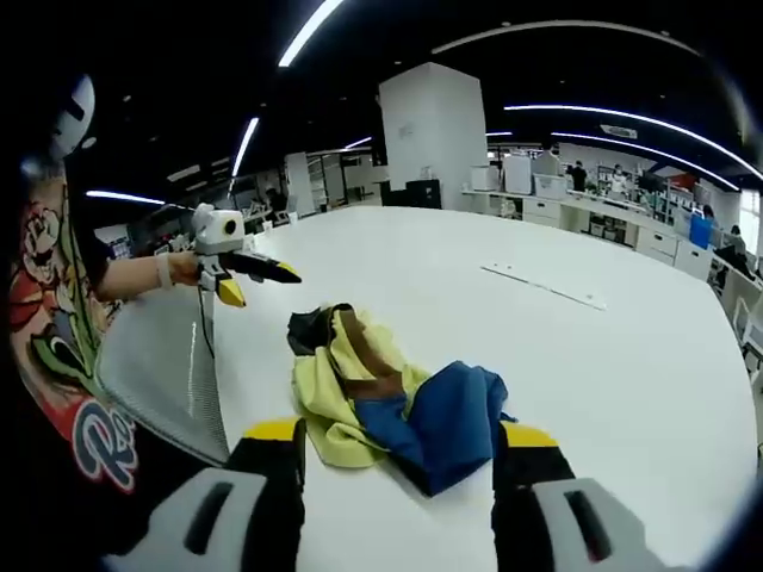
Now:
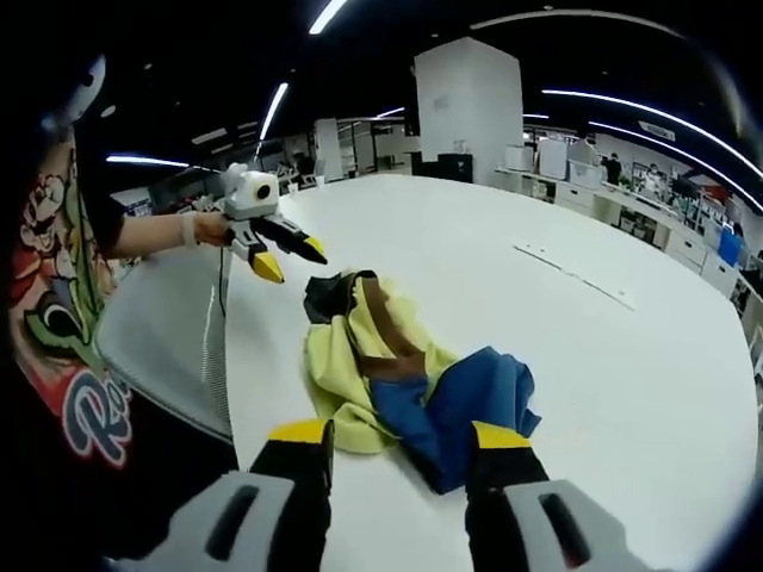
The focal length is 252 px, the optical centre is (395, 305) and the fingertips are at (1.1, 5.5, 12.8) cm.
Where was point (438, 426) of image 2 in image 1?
[421, 435]
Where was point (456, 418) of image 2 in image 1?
[436, 426]
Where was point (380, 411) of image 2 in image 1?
[367, 427]
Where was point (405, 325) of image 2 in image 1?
[382, 349]
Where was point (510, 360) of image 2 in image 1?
[481, 371]
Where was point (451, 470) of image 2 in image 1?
[436, 474]
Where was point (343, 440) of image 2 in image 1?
[334, 455]
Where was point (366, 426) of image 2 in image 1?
[355, 442]
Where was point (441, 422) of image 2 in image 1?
[423, 431]
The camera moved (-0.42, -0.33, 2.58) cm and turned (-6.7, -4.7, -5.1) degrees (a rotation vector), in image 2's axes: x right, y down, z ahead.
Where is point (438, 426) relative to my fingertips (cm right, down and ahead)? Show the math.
Same point in image 1: (421, 435)
Lens distortion: too large to triangulate
Estimated depth ≈ 16.8 cm
Right of the camera ≈ 3.2 cm
Down from the camera ≈ 8.9 cm
From the fingertips = (right, down, depth) - fingertips = (3.2, 8.9, 16.8) - (1.1, 5.5, 12.8) = (2.1, 3.4, 4.0) cm
Between the fingers? no
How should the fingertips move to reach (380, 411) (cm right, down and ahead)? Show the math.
Same point in image 1: (367, 427)
Lens distortion: too large to triangulate
Estimated depth ≈ 18.2 cm
Right of the camera ≈ -1.1 cm
Down from the camera ≈ 8.2 cm
From the fingertips = (right, down, depth) - fingertips = (-1.1, 8.2, 18.2) - (1.1, 5.5, 12.8) = (-2.2, 2.7, 5.4) cm
Between the fingers? no
